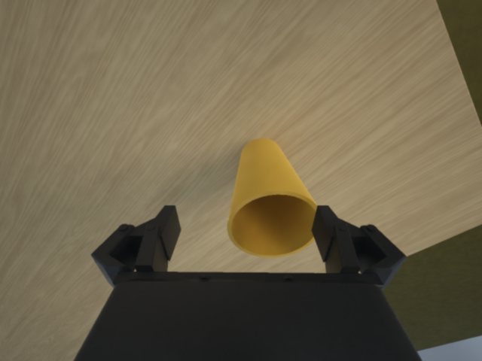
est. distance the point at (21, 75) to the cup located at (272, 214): 276 mm
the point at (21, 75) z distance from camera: 194 mm
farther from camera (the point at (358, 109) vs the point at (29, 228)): the point at (29, 228)
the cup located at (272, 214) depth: 202 mm
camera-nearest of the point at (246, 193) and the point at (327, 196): the point at (246, 193)
